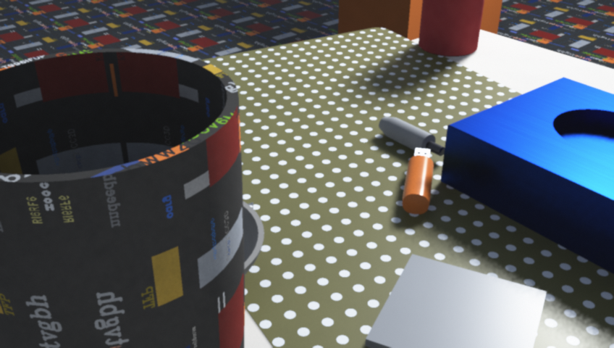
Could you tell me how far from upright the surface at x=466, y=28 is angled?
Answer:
0°
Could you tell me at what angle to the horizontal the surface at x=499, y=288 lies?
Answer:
0°
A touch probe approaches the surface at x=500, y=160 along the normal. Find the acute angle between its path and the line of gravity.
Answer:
90°
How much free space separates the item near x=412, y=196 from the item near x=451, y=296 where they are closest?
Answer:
36 mm
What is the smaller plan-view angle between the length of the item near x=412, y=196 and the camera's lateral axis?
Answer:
78°
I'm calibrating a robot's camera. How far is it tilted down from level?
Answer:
31°
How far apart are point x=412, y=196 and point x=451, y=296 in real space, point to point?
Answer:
65 mm
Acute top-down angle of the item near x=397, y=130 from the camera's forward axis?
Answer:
40°
